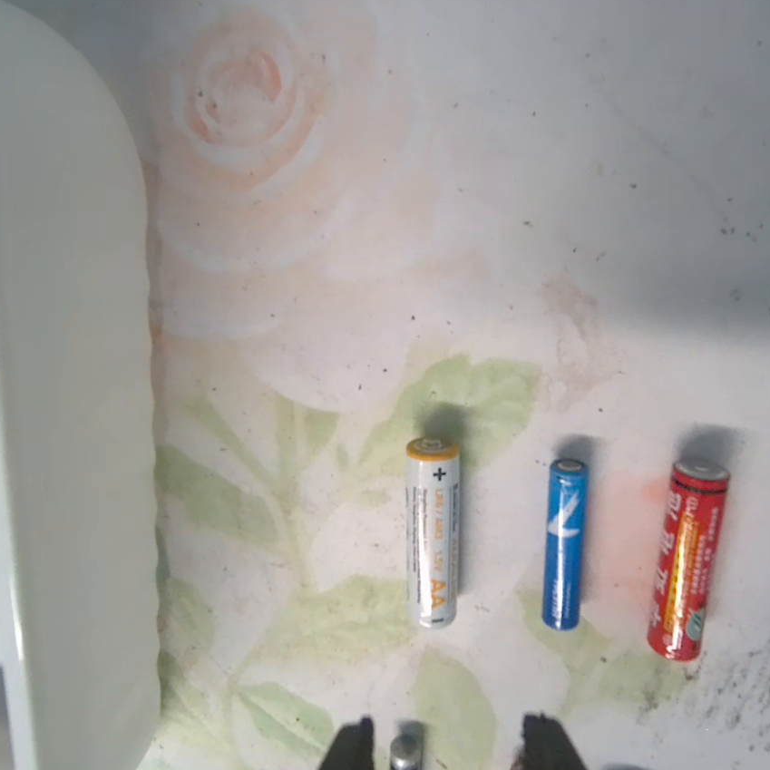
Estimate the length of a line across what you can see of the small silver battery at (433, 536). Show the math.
Physical size: about 5.1 cm
Edge pixels: (433, 439), (433, 628)
Size in pixels = 628 - 439 = 189 px
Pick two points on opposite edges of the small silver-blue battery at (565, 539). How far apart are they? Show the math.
Physical size: about 4.5 cm
Edge pixels: (560, 630), (570, 458)
Size in pixels = sqrt((570 - 560)^2 + (630 - 458)^2) = 172 px
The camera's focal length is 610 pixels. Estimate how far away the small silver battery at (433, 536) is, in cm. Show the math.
Distance from the camera = focal length * physical size / size in pixels = 610 * 5.1 / 189 = 16.5 cm
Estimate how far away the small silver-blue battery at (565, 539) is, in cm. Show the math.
Distance from the camera = focal length * physical size / size in pixels = 610 * 4.5 / 172 = 16.0 cm
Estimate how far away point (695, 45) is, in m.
0.13
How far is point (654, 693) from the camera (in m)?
0.18
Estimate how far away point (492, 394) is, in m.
0.16
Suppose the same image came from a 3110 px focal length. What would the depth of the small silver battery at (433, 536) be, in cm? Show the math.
Distance from the camera = focal length * physical size / size in pixels = 3110 * 5.1 / 189 = 83.9 cm
